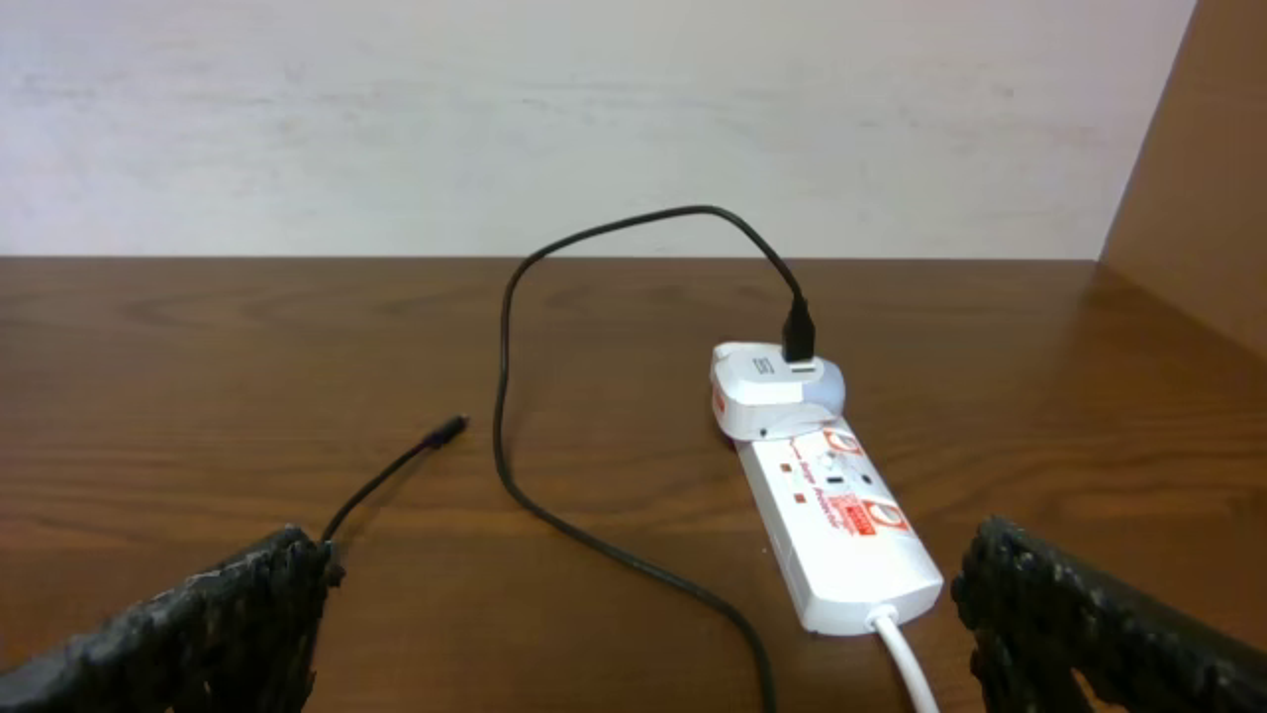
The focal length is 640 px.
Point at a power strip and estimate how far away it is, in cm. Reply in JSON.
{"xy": [856, 563], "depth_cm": 27.4}
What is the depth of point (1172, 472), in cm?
36.0
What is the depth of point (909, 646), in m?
0.252
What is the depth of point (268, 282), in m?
0.567
